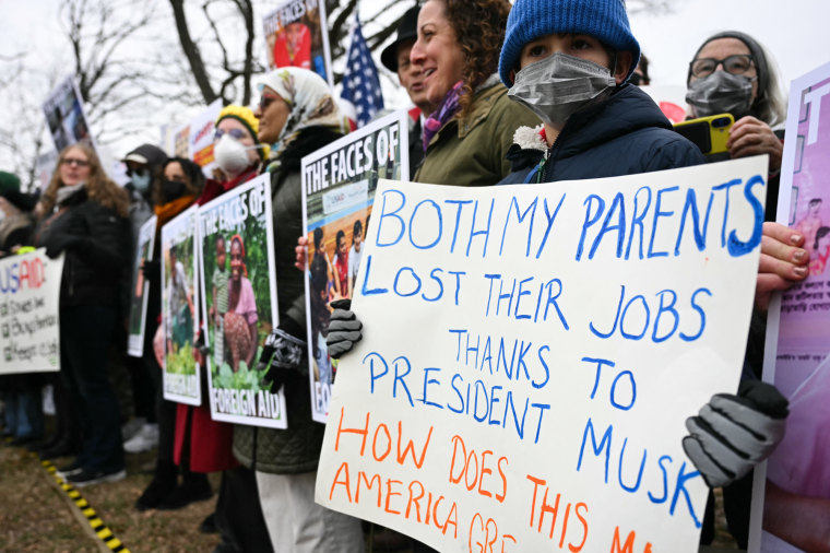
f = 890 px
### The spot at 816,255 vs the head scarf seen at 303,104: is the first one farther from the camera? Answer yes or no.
No.

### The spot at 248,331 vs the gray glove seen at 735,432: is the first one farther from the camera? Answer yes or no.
Yes.

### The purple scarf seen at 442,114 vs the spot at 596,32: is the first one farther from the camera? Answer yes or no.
Yes.

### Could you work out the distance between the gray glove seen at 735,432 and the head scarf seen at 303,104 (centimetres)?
141.6 cm

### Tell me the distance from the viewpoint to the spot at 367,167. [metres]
It's 1.766 m away.

